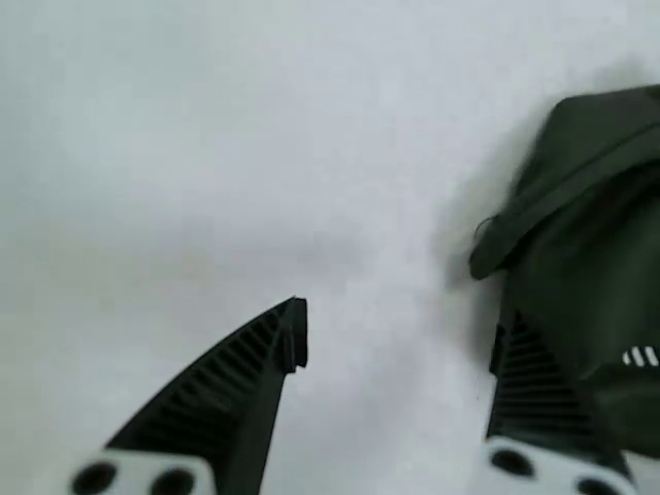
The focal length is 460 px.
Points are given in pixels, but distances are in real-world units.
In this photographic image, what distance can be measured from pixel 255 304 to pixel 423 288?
6.6cm

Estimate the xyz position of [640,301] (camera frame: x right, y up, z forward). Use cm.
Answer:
(11.6, -2.0, 17.5)

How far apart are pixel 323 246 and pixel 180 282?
57mm

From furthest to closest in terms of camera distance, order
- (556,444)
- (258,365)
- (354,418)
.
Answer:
(354,418), (258,365), (556,444)

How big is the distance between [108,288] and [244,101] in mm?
90

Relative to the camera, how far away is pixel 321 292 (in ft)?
0.591

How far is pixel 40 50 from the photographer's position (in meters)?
0.157

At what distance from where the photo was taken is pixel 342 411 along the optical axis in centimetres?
19.6

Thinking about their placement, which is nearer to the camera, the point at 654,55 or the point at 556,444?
the point at 556,444

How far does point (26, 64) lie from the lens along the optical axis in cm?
15.9

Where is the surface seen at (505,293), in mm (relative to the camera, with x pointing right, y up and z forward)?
(67, -17, 177)

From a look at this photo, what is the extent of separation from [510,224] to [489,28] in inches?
2.51

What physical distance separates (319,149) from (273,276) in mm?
52

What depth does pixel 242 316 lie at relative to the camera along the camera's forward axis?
18.4 centimetres

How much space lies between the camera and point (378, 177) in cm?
16.6

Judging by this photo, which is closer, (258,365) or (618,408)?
(258,365)

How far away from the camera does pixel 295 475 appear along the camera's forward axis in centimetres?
20.8

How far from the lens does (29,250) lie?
179mm

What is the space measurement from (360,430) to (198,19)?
16.9 cm

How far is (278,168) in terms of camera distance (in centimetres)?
16.6

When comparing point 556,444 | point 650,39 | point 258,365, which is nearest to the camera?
point 556,444

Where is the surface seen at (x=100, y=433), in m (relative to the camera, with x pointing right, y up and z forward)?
(-0.100, -0.081, 0.203)

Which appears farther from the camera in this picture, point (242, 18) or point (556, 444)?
point (242, 18)
